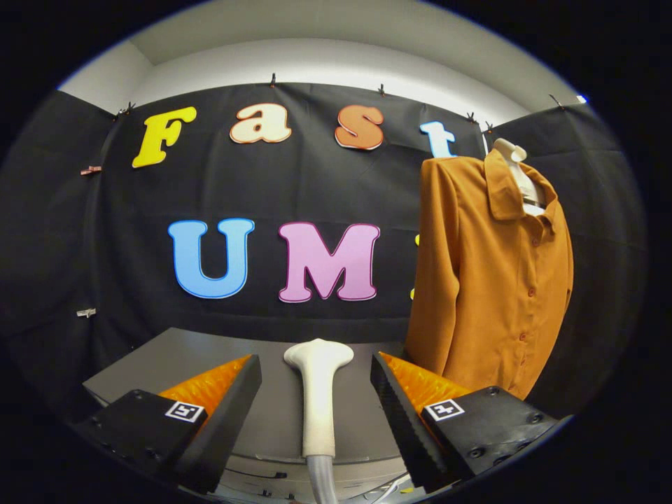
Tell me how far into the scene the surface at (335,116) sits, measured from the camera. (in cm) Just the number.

76.7

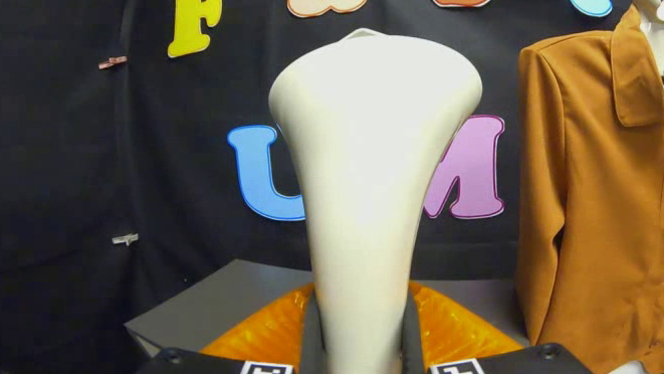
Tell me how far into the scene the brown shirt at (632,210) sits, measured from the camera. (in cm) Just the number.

24.8

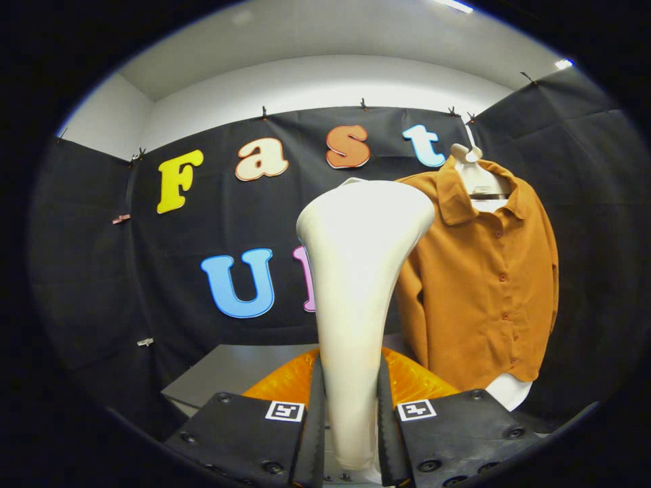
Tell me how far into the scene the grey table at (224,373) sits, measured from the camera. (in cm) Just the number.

40.2

